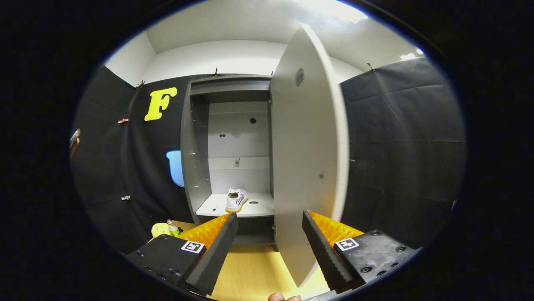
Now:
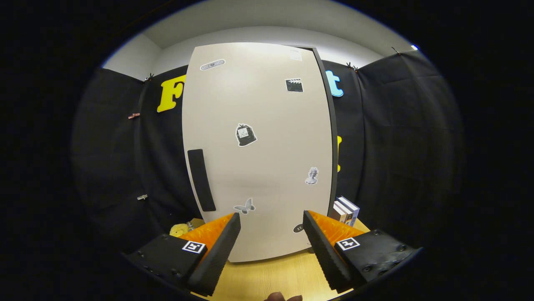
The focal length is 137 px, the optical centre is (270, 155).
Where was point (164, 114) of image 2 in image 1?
[150, 123]
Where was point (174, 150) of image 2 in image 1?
[157, 157]
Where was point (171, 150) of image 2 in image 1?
[154, 157]
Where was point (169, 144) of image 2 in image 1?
[153, 150]
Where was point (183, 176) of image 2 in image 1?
[163, 181]
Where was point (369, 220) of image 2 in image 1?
hidden
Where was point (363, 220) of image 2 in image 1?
hidden
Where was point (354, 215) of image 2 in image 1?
hidden
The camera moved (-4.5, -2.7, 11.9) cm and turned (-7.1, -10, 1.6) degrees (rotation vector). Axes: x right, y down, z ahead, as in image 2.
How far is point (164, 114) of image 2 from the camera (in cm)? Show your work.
Same point in image 1: (150, 123)
Lens distortion: too large to triangulate
Depth ≈ 67.5 cm
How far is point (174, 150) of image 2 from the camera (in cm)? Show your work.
Same point in image 1: (157, 157)
Lens distortion: too large to triangulate
Depth ≈ 70.5 cm
